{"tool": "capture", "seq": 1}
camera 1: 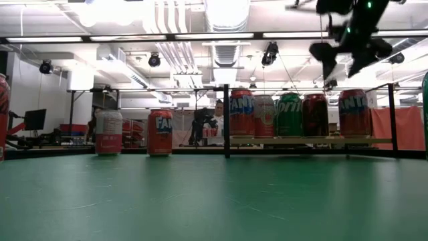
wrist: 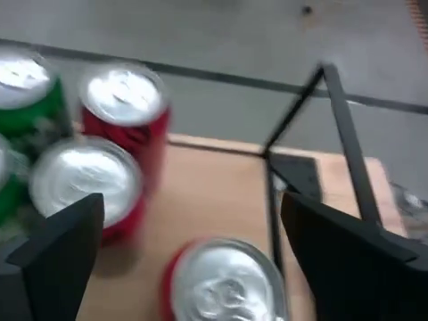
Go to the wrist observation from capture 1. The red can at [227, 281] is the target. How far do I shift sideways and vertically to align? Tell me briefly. Just 16mm right and 48mm down.
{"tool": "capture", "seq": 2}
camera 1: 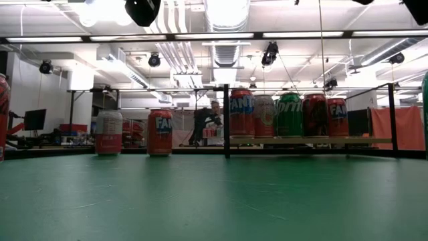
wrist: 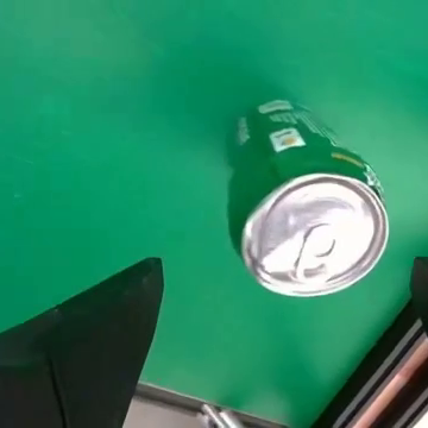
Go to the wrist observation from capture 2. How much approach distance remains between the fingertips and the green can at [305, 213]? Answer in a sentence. I'd say 39mm.
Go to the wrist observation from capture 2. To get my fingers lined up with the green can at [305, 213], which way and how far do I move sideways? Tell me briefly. Roughly 7mm right for the green can at [305, 213].
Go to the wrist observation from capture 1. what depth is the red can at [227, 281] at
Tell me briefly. Around 140mm.
